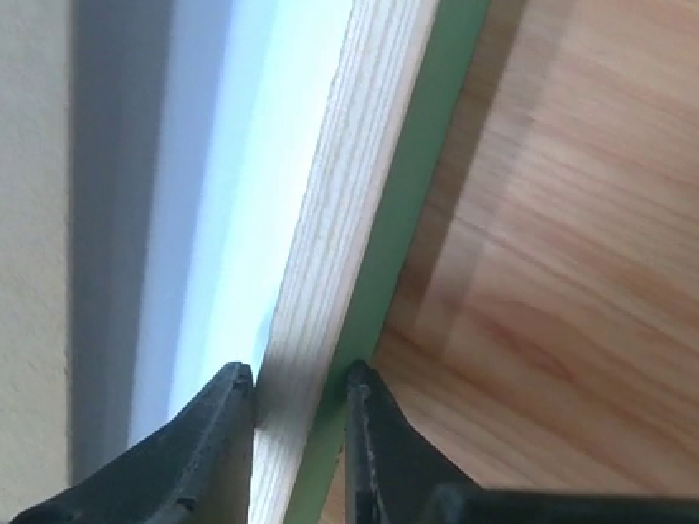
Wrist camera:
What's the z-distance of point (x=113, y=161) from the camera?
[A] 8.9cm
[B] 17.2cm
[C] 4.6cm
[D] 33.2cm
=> [B]
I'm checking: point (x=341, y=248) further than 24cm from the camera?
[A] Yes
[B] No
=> [B]
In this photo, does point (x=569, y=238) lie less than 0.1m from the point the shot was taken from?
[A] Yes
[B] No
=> [B]
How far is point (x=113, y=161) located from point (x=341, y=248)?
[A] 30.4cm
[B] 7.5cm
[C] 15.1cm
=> [B]
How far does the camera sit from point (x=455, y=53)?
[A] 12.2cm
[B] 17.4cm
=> [A]
